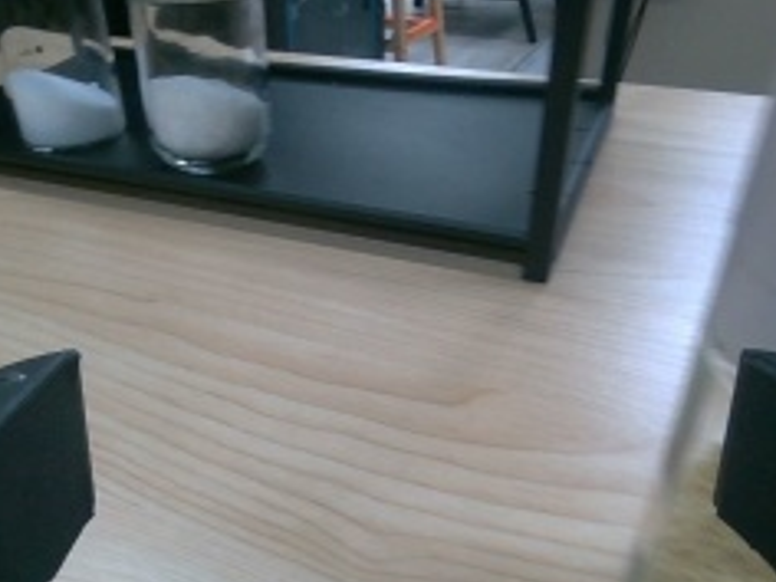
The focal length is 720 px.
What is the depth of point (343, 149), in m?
0.37
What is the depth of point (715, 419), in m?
0.10
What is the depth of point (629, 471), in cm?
19.5
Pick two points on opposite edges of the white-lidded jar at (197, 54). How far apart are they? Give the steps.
True span ≈ 5.6 cm
Endpoints: (138, 60), (263, 49)
Apparent span = sqrt((263 - 138)^2 + (60 - 49)^2) = 125 px
